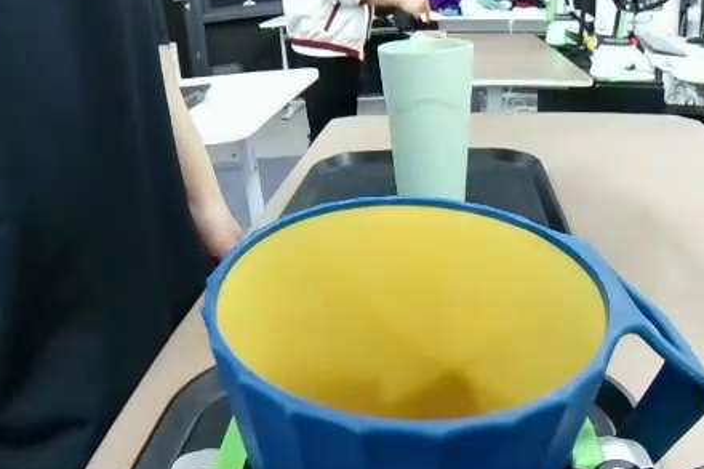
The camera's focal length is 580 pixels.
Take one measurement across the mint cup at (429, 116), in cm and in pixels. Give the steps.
Physical size ~ 7.5 cm
Edges: (388, 116), (469, 116)
Size in the image = 469 - 388 = 81 px
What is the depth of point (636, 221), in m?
0.53
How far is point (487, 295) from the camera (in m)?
0.13
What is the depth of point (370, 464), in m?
0.07
